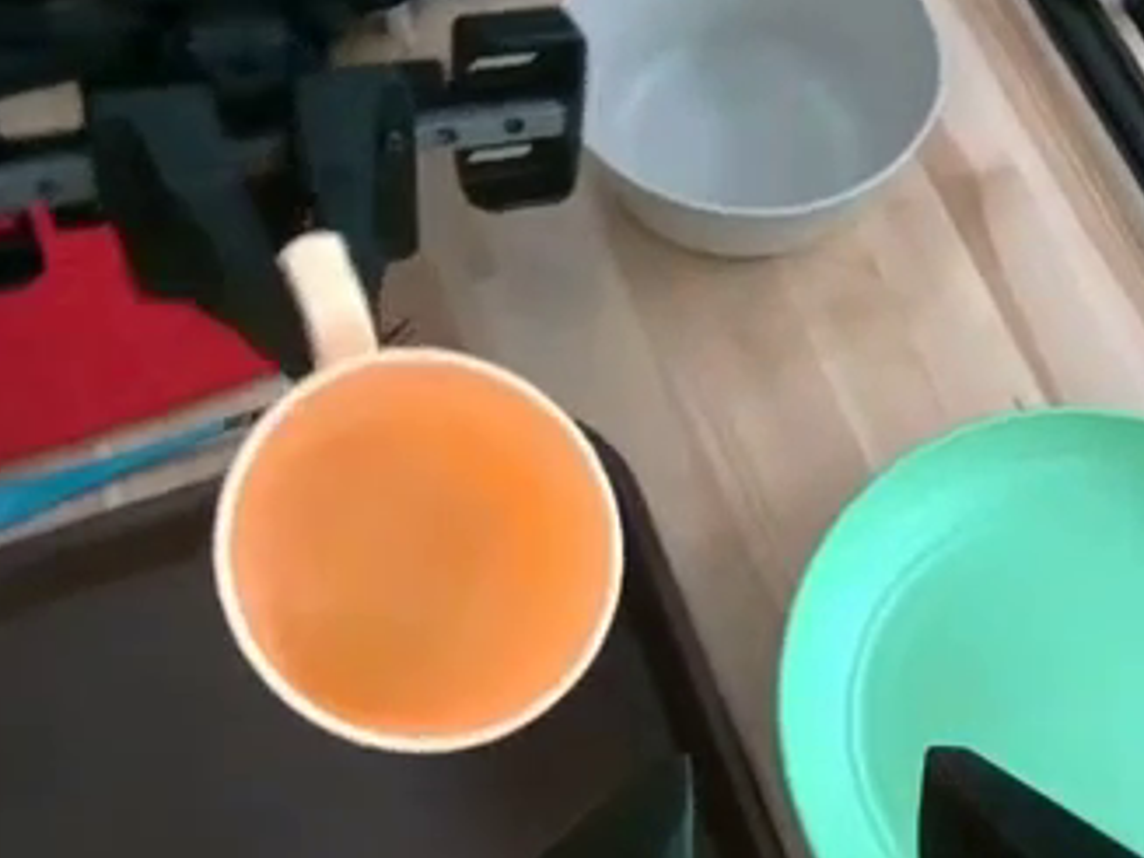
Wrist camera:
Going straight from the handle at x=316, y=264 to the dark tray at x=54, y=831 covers 28.7 centimetres.
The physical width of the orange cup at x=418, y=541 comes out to 8.2 centimetres.
